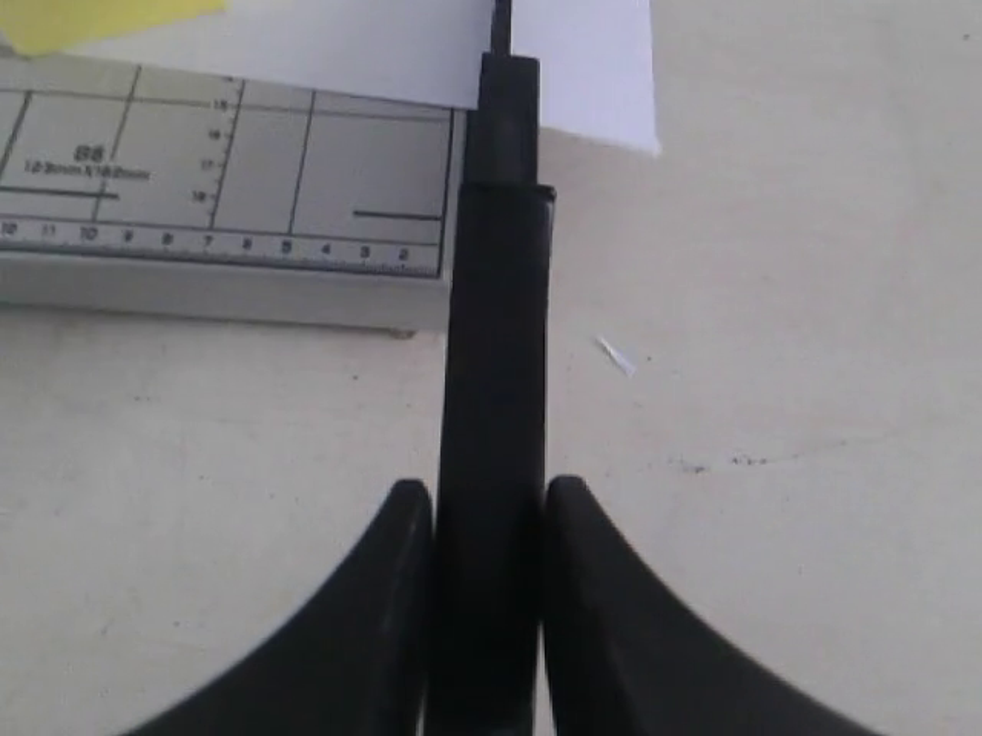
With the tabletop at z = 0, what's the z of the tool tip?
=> The tips are 8.9 cm up.
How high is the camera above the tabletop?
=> It's 21.2 cm up.
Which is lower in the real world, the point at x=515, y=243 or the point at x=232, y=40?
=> It's the point at x=232, y=40.
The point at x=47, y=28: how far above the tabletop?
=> It's 4.5 cm up.
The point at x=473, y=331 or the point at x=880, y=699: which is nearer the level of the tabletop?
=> It's the point at x=880, y=699.
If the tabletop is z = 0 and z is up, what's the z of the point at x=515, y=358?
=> It's 10.8 cm up.
